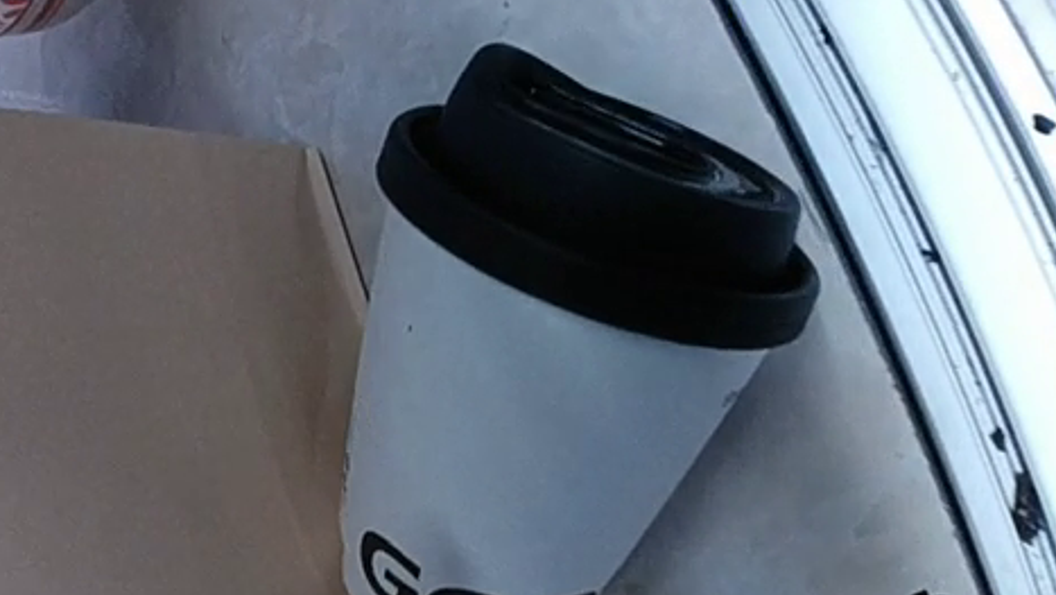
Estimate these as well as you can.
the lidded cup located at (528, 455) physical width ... 7.2 centimeters
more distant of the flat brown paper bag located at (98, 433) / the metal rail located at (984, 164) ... the metal rail
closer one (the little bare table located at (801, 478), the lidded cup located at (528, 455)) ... the lidded cup
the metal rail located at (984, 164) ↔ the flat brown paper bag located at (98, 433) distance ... 20.2 centimeters
